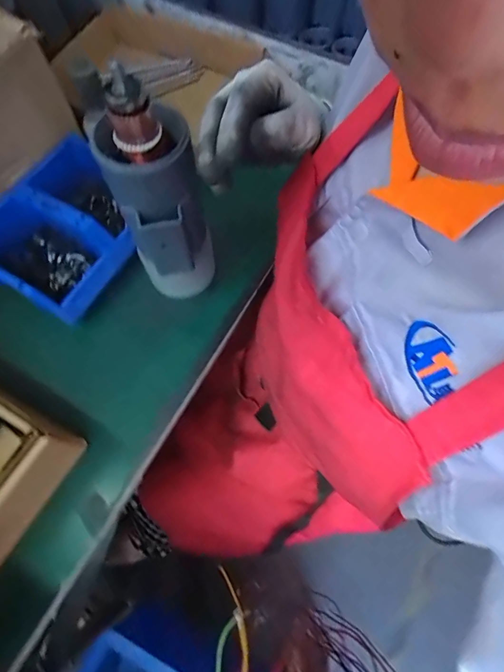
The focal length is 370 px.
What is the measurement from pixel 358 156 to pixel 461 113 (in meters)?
0.191

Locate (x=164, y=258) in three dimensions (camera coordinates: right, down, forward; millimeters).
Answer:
(-88, -78, 370)

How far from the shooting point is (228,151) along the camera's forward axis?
24.2cm

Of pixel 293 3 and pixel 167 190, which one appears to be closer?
pixel 167 190

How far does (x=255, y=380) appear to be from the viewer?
460 mm

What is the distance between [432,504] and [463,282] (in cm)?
12.2

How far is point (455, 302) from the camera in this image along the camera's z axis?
172 mm

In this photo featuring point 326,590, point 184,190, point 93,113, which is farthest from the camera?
point 326,590

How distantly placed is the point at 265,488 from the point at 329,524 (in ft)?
0.292

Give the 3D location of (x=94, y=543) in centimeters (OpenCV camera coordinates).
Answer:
(-16.2, 21.4, 37.8)

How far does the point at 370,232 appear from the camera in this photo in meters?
0.230

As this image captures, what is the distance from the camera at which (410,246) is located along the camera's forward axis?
0.203m

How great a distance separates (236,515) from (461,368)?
0.452 m

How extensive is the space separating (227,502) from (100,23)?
825 mm

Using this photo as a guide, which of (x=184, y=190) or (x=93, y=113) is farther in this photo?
(x=93, y=113)

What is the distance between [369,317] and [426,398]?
2.23 inches

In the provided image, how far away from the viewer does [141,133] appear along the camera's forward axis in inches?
11.26

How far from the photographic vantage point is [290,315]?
28.6 centimetres

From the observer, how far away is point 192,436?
22.13 inches

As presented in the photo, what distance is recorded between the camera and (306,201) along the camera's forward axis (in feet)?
0.924

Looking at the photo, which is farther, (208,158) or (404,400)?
(208,158)

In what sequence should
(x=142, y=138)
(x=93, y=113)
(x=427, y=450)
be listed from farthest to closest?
(x=93, y=113) > (x=142, y=138) > (x=427, y=450)

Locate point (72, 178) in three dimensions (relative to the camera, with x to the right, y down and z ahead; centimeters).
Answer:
(-23.3, -20.4, 47.7)
